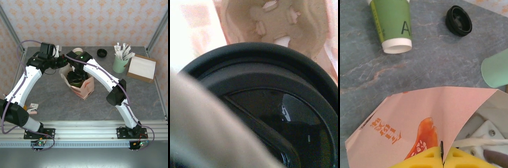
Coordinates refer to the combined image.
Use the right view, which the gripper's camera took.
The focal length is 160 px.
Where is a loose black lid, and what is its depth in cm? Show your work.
Location: (458, 20)
Edges: (448, 10), (468, 34)
Span in the image = √((468 − 448)² + (34 − 10)²) = 31 px
Actual span ≈ 8.7 cm
Distance from the camera = focal length × actual span ÷ span in the image = 160 × 8.7 ÷ 31 = 44.9 cm
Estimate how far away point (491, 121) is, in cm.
14.6
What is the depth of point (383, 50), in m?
0.358
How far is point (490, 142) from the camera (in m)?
0.131
